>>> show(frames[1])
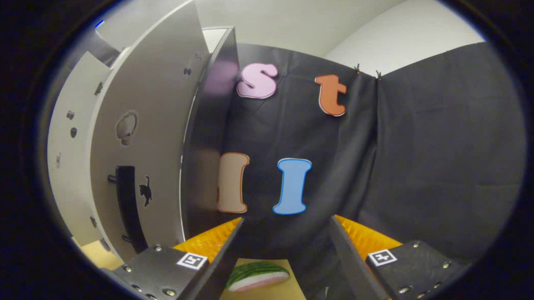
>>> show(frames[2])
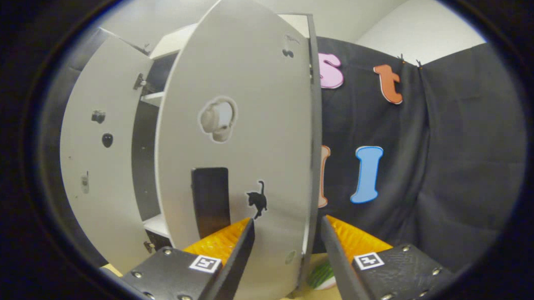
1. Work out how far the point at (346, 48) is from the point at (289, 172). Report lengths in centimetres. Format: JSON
{"estimate_cm": 87.4}
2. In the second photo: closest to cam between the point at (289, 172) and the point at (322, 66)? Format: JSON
{"estimate": "point at (289, 172)"}
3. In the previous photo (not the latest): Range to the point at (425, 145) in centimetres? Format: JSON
{"estimate_cm": 46.7}
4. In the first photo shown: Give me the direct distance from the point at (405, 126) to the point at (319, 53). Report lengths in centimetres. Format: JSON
{"estimate_cm": 190.7}
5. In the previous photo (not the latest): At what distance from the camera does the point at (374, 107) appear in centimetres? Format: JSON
{"estimate_cm": 78.9}
